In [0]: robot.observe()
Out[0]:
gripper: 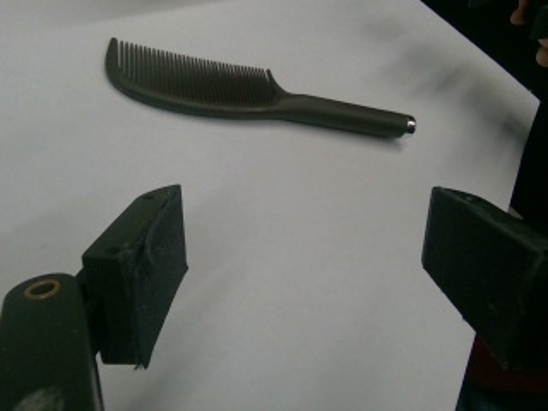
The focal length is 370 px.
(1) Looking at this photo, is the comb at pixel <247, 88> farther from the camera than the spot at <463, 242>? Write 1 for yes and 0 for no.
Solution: 1
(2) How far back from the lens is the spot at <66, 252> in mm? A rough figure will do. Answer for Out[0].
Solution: The range from the camera to the spot at <66, 252> is 146 millimeters.
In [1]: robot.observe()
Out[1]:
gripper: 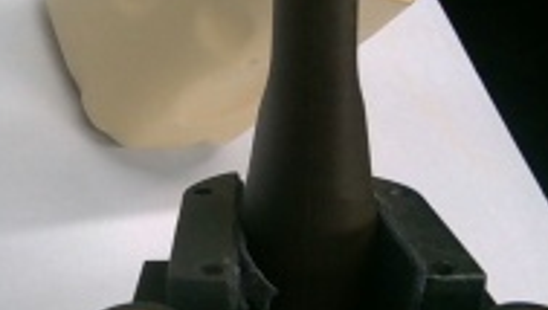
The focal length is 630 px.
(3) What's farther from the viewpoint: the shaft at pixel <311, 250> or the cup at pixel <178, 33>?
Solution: Checking the shaft at pixel <311, 250> against the cup at pixel <178, 33>, the farther from the camera turns out to be the cup.
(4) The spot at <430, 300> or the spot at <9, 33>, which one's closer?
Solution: Between the spot at <430, 300> and the spot at <9, 33>, the nearer to the camera turns out to be the spot at <430, 300>.
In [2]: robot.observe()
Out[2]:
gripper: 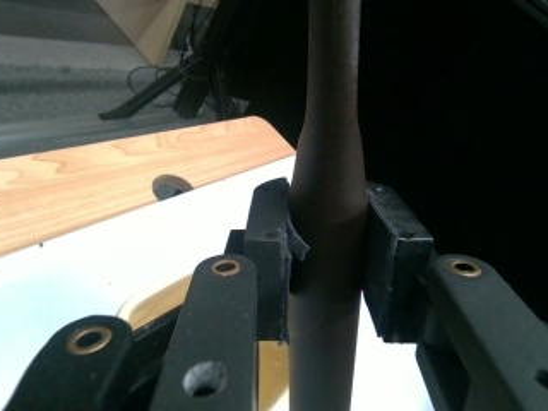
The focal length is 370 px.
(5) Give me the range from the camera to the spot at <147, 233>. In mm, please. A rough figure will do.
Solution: Relative to the camera, the spot at <147, 233> sits at a depth of 329 millimeters.
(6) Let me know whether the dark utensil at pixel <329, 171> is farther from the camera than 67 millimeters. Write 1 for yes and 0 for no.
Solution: 1
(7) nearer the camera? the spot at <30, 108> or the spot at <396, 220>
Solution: Measured from the camera, the closer of the spot at <30, 108> and the spot at <396, 220> is the spot at <396, 220>.
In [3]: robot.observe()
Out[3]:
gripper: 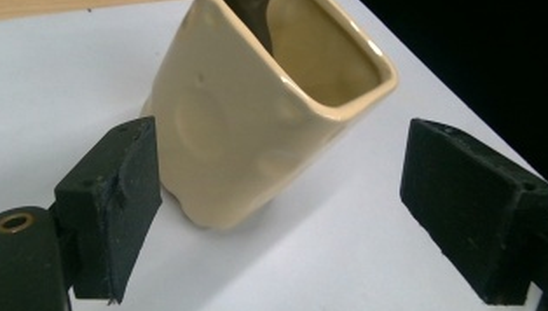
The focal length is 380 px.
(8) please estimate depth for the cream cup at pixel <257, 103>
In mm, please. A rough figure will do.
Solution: In this image, the depth of the cream cup at pixel <257, 103> is roughly 142 millimeters.
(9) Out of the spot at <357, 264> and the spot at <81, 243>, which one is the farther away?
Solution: Seen from the camera, of the spot at <357, 264> and the spot at <81, 243> the further one is the spot at <357, 264>.
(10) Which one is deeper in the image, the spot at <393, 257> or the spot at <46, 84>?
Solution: Depth comparison of the spot at <46, 84> and the spot at <393, 257>: the farther is the spot at <393, 257>.
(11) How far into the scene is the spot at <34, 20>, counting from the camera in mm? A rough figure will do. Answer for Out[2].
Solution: The image puts the spot at <34, 20> at a depth of 1573 millimeters.
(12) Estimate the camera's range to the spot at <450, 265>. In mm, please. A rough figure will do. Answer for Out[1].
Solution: The spot at <450, 265> has a depth from the camera of 79 millimeters.
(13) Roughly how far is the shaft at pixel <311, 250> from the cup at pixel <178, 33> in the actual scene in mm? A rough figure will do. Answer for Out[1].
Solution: The distance from the shaft at pixel <311, 250> to the cup at pixel <178, 33> is 131 millimeters.
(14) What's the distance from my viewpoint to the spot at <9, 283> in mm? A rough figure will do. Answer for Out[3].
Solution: Relative to the camera, the spot at <9, 283> sits at a depth of 50 millimeters.
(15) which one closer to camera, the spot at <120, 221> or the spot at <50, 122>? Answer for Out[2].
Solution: Measured from the camera, the closer of the spot at <120, 221> and the spot at <50, 122> is the spot at <120, 221>.
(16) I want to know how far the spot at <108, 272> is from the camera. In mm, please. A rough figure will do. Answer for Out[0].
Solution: The range from the camera to the spot at <108, 272> is 66 millimeters.
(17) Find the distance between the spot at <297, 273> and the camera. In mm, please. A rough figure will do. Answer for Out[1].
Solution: The distance from the camera to the spot at <297, 273> is 87 millimeters.
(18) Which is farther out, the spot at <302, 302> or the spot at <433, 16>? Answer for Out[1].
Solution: For the spot at <302, 302> versus the spot at <433, 16>, the deeper object is the spot at <433, 16>.
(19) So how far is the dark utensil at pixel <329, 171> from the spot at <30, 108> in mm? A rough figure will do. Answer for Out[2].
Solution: From the dark utensil at pixel <329, 171> to the spot at <30, 108> it is 1505 millimeters.
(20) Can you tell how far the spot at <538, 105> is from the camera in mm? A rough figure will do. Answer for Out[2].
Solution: The spot at <538, 105> has a depth from the camera of 906 millimeters.
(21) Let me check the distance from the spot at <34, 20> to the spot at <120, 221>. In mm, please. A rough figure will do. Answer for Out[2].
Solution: The 3D distance between the spot at <34, 20> and the spot at <120, 221> comes to 1714 millimeters.
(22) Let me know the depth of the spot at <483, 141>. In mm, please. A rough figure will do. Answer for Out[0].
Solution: The distance from the camera to the spot at <483, 141> comes out to 372 millimeters.
